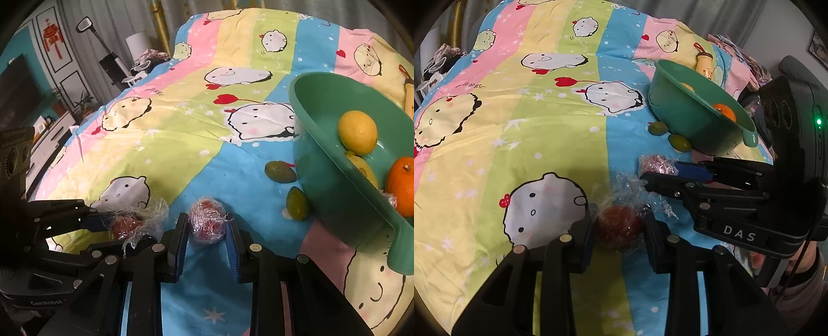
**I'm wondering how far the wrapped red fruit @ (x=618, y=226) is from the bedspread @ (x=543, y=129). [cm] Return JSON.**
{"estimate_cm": 13.2}

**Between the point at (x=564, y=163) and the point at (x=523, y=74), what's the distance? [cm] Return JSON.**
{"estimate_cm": 22.8}

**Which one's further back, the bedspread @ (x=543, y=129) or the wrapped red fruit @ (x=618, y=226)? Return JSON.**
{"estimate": "bedspread"}

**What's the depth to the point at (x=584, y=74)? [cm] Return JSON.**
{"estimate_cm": 26.7}

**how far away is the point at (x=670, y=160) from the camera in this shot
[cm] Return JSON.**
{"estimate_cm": 15.2}

